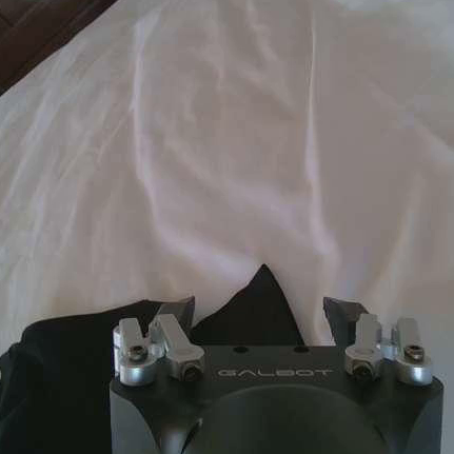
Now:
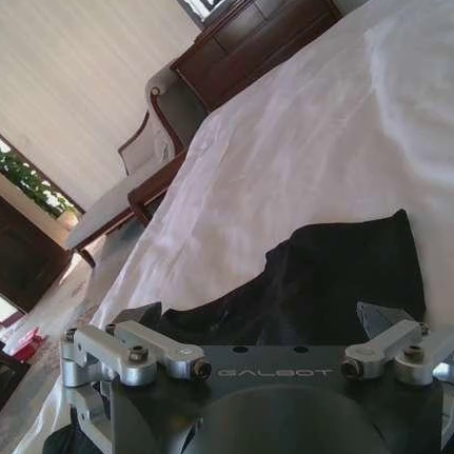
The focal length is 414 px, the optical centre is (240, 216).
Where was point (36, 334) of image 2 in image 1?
out of view
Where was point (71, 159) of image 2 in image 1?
out of view
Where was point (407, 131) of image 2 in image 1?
[154, 177]
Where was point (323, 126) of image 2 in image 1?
[81, 156]
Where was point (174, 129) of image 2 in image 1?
out of view
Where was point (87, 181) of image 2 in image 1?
out of view
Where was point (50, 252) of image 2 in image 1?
out of view
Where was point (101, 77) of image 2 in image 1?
out of view
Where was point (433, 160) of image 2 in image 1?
[175, 224]
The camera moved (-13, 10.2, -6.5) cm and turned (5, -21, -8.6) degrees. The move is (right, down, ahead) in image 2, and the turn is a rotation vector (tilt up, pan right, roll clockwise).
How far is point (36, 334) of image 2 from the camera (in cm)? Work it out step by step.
In image 1: out of view, so can't triangulate
Depth by eye ≈ 332.5 cm
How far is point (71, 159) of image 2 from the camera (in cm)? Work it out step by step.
In image 1: out of view, so can't triangulate
Depth by eye ≈ 415.9 cm
